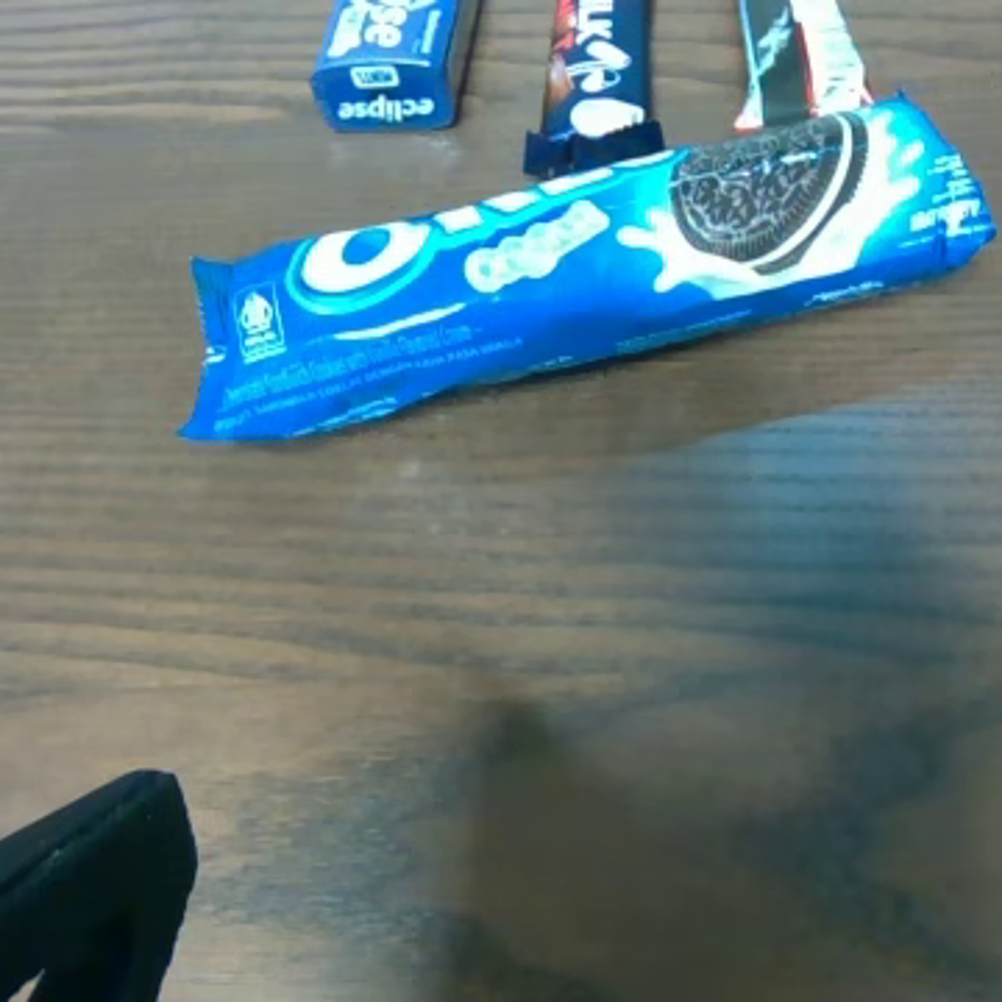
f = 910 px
What size is the blue Oreo packet at x=661, y=249 along its longest edge, in cm? Roughly is fine. Just the number. 17
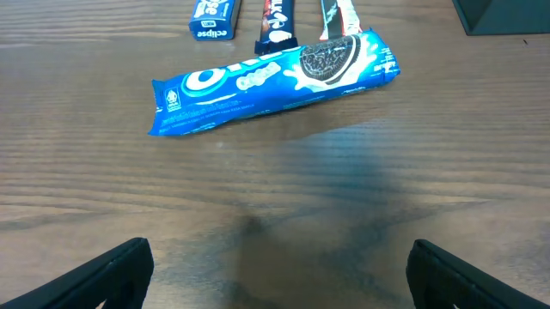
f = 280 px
What size is the Oreo packet at x=302, y=75 along its longest edge, in cm? Roughly is fine. Just the number. 17
